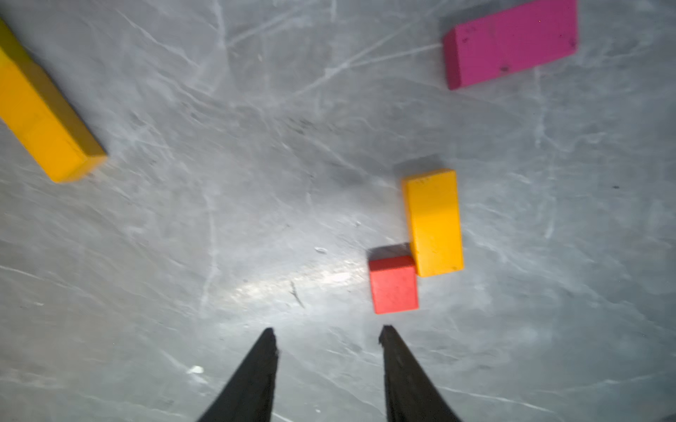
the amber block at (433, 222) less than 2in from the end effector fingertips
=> No.
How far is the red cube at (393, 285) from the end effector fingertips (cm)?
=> 7.3cm.
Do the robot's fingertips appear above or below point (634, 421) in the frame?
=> Above.
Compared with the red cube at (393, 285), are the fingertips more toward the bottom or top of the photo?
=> Bottom.
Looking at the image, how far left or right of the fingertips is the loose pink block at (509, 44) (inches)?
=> Right: 3.6in.
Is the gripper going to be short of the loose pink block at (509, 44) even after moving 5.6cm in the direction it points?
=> Yes.
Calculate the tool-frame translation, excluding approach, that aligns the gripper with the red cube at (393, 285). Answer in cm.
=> Right: 4.0cm and down: 2.6cm.
